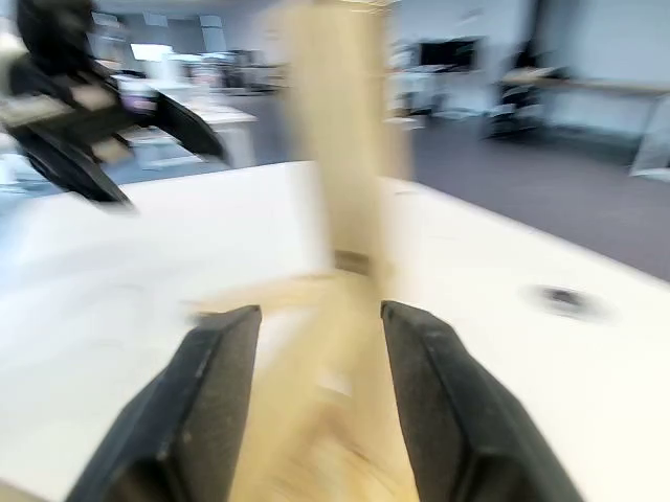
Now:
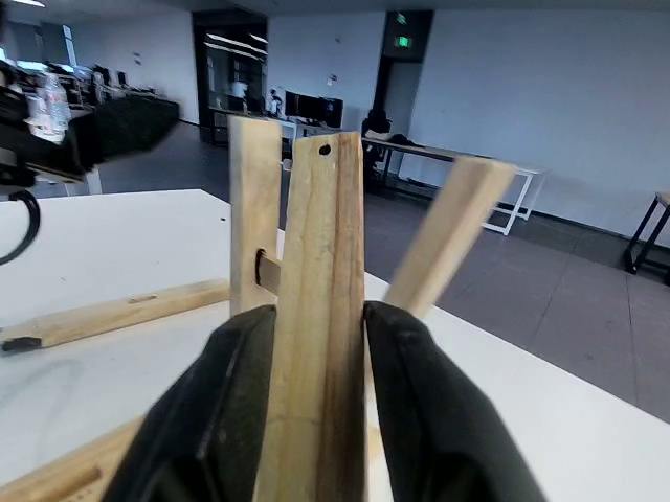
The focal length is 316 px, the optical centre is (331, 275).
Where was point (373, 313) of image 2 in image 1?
on the gripper
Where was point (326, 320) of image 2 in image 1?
moved
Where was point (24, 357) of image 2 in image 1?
hidden
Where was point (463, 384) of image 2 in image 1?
on the gripper
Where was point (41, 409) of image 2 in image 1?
hidden
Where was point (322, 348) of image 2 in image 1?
moved
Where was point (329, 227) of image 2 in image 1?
moved
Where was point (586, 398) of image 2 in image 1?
out of view
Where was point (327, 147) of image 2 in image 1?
moved
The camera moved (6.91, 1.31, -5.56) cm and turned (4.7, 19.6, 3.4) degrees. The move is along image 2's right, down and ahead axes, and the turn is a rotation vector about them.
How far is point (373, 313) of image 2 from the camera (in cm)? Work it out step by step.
Match in image 1: it moves with the camera, so can't triangulate
Depth ≈ 9.6 cm
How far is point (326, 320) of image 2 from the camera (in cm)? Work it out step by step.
Match in image 1: it moved, so can't triangulate
Depth ≈ 10.1 cm
